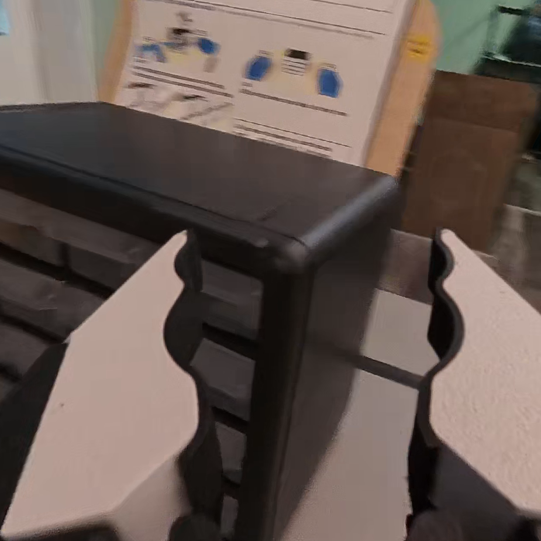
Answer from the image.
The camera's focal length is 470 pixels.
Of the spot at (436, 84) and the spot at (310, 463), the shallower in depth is the spot at (310, 463).
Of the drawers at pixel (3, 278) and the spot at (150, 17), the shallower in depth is the drawers at pixel (3, 278).
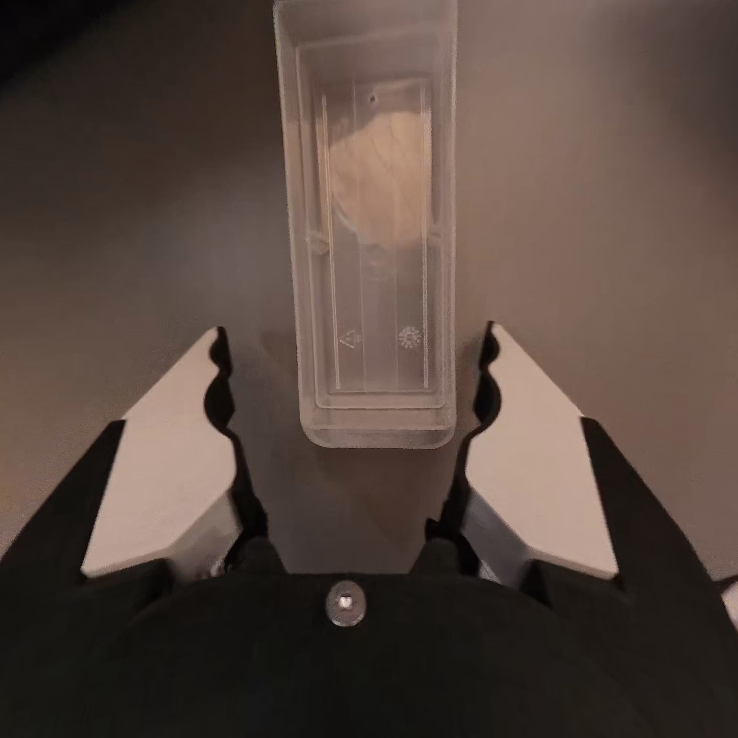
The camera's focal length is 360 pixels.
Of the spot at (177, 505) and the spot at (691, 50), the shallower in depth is the spot at (177, 505).
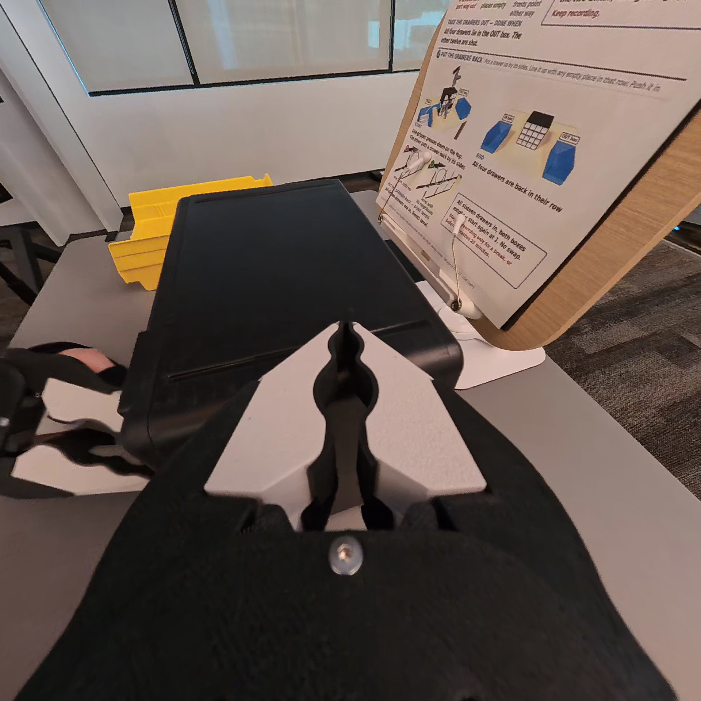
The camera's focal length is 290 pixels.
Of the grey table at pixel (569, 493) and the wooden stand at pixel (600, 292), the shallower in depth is the wooden stand.
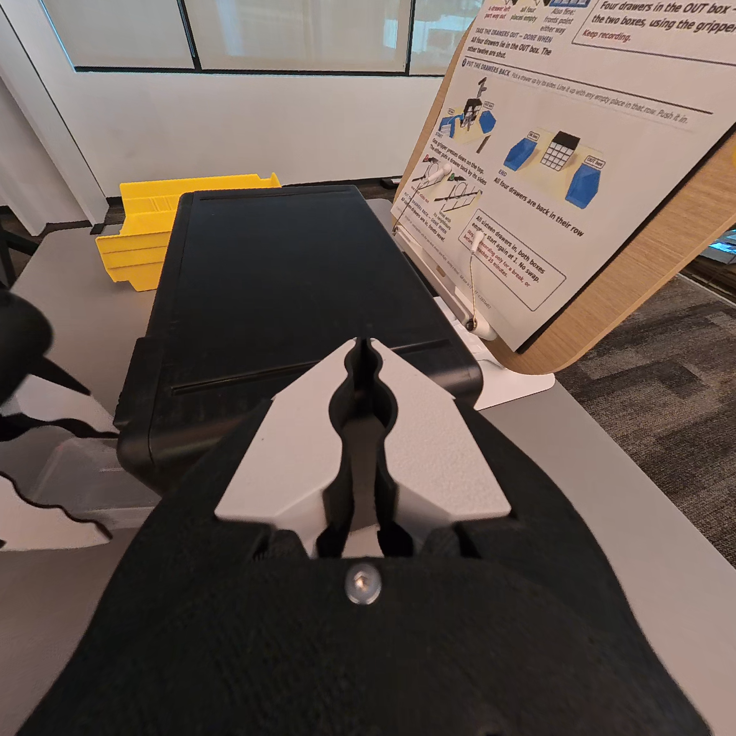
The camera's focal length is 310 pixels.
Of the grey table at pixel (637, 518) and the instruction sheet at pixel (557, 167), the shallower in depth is the instruction sheet.
